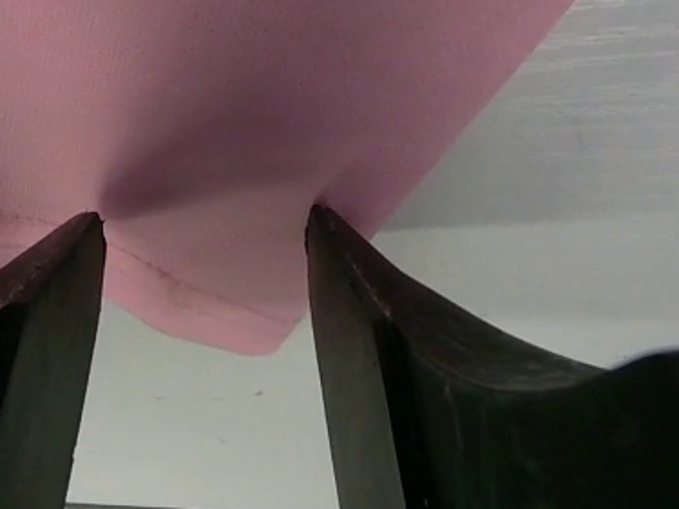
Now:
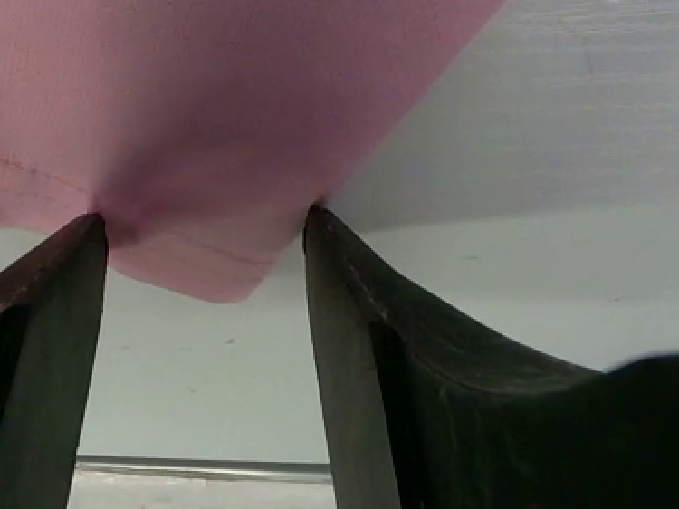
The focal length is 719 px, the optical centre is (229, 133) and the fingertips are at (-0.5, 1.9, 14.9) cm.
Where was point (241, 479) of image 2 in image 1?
out of view
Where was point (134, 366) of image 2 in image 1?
[166, 417]
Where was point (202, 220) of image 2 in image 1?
[226, 273]
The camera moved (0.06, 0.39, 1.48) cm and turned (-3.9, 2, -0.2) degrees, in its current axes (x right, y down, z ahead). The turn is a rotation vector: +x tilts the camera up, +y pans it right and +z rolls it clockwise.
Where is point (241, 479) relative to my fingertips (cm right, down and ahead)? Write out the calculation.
Match in image 1: out of view, so can't triangulate
Depth by eye ≈ 24.4 cm
Right of the camera = (x - centre x) * depth / focal length = (241 - 229) * 24.4 / 719 = 0.4 cm
Down from the camera = (y - centre y) * depth / focal length = (479 - 133) * 24.4 / 719 = 11.7 cm
Offset = (right, down, depth) - fingertips = (0.4, 11.7, 24.4) - (-0.5, 1.9, 14.9) = (0.9, 9.8, 9.5) cm
Between the fingers? no
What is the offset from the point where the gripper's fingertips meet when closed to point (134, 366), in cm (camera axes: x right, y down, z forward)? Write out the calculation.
Match in image 1: (166, 417)
Lens distortion: small
Corrected for the turn = (166, 417) rotated by (3.9, -2, 0.2) degrees = (142, 362)
Parallax in x = 142 - 134 = 8 px, too small to triangulate
Depth by eye ≈ 19.7 cm
Right of the camera = (x - centre x) * depth / focal length = (134 - 229) * 19.7 / 719 = -2.6 cm
Down from the camera = (y - centre y) * depth / focal length = (366 - 133) * 19.7 / 719 = 6.4 cm
Offset = (right, down, depth) - fingertips = (-2.6, 6.4, 19.7) - (-0.5, 1.9, 14.9) = (-2.1, 4.5, 4.8) cm
Between the fingers? no
